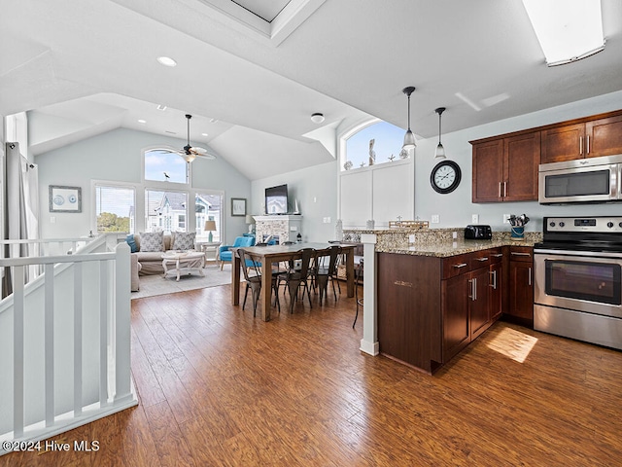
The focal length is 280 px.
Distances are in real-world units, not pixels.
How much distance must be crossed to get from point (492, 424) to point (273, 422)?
3.99ft

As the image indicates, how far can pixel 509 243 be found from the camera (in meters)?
3.07

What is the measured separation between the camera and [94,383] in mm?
2215

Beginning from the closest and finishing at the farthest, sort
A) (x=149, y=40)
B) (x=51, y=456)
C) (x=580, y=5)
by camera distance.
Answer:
(x=51, y=456)
(x=580, y=5)
(x=149, y=40)

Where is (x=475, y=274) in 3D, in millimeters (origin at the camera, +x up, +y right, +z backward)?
(-373, 1486, -2492)

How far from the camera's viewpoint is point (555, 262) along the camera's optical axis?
274 cm

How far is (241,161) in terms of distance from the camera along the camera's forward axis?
837 cm

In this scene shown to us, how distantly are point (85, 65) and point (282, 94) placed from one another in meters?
2.01

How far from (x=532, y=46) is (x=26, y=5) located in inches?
144

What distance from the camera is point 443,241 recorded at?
3150mm

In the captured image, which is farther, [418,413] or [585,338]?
[585,338]

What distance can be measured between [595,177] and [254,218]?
24.2 ft

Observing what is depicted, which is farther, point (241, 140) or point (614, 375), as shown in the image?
point (241, 140)

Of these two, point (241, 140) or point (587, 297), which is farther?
point (241, 140)

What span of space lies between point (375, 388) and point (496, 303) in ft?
6.29

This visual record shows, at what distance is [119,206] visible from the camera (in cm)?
701

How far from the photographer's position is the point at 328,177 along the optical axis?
6.44 meters

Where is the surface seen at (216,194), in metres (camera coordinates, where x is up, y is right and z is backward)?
(1.23, -2.96, -8.62)

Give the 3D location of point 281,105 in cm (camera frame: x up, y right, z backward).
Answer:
(176, -41, -381)

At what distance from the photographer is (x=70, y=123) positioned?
18.1ft

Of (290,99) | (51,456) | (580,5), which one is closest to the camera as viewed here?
(51,456)

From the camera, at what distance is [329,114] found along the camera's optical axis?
4.29 metres

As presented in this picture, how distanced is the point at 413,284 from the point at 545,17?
203 centimetres
